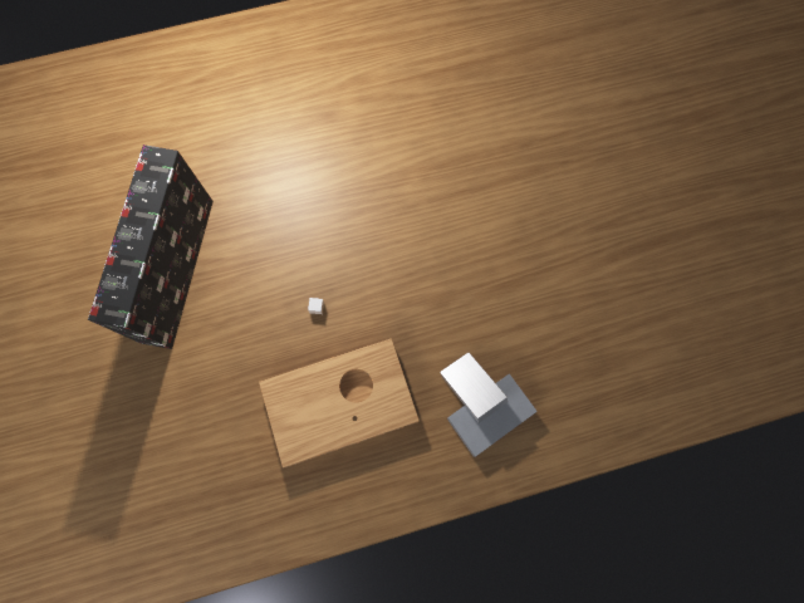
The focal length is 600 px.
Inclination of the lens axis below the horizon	76°
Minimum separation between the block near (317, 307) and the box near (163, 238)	19.3 centimetres
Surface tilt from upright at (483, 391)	68°
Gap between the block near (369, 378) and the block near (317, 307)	7.5 centimetres
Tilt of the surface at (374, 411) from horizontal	0°
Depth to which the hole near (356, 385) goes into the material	2.0 centimetres
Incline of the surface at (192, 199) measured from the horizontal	90°
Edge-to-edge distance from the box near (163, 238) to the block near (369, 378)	15.1 centimetres
